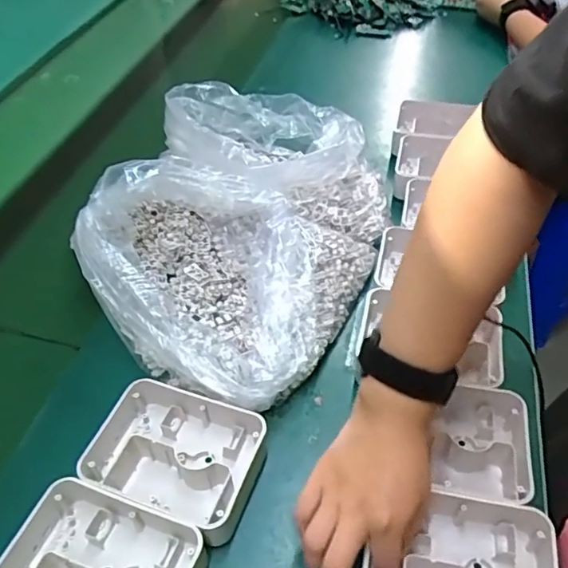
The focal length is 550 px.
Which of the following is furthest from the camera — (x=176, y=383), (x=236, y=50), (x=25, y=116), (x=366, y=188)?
(x=236, y=50)

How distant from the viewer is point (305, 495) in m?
0.381

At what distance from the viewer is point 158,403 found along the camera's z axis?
0.490 m

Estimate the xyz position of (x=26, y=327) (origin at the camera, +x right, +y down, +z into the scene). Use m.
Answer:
(-0.271, 0.046, 0.575)

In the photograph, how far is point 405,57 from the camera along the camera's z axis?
1.073 meters

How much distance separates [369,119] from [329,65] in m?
0.163

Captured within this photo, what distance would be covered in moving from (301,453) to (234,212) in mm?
267

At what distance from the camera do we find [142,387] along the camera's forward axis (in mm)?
471

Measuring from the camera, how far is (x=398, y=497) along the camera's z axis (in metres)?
0.358

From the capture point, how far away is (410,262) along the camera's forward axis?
0.355 metres

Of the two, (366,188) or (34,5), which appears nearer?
(366,188)

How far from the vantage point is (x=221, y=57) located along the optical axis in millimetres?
1070

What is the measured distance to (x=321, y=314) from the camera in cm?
53.4

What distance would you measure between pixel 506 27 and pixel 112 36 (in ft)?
2.394

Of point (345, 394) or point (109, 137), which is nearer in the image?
point (345, 394)

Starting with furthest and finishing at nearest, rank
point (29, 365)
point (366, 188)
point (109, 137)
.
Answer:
point (109, 137), point (366, 188), point (29, 365)

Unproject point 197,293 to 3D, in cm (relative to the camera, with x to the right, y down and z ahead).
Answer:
(-9.0, 1.0, 56.7)

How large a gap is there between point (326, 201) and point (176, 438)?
0.316 meters

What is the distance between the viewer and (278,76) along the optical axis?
926 millimetres

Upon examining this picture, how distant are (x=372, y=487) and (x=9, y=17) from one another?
3.881 ft

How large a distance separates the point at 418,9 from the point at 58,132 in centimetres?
74.5

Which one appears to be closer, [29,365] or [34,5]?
[29,365]

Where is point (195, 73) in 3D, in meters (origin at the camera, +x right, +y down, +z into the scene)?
(-0.168, -0.401, 1.042)
